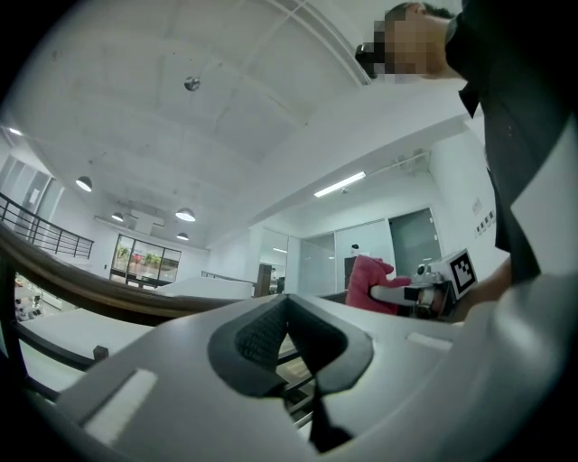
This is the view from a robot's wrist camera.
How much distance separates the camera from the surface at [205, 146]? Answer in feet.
7.4 ft
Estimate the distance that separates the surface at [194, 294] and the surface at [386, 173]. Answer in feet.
12.2 ft
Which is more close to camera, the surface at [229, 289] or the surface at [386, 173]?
The surface at [229, 289]
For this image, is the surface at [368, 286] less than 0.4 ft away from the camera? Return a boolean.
False
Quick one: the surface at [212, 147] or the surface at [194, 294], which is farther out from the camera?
The surface at [212, 147]
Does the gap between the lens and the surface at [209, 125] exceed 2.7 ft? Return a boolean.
True
